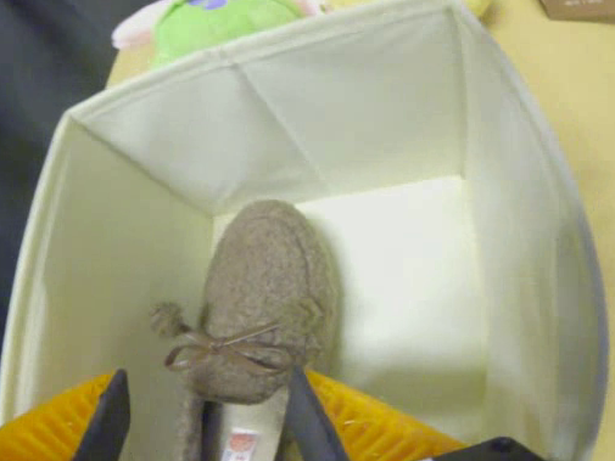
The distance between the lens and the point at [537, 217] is 4.6 inches.
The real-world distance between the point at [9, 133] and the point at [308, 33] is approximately 24.9 inches.
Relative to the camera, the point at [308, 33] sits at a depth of 5.5 inches.
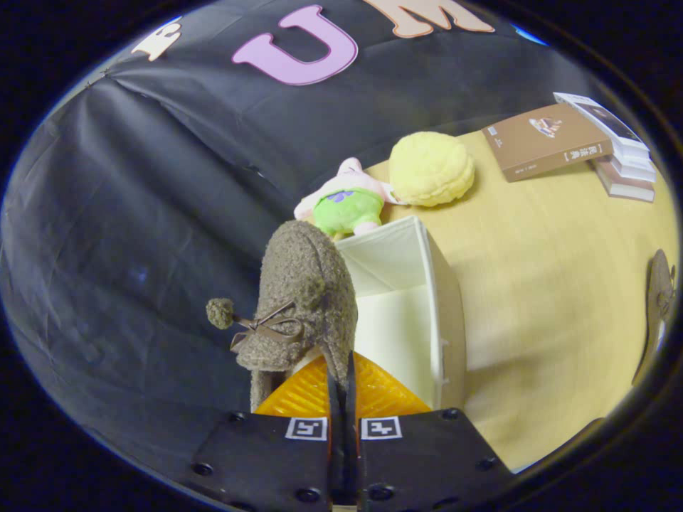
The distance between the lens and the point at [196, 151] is 22.8 inches.
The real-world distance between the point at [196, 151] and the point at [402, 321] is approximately 31.5 inches.
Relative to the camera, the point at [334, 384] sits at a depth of 4.0 inches.
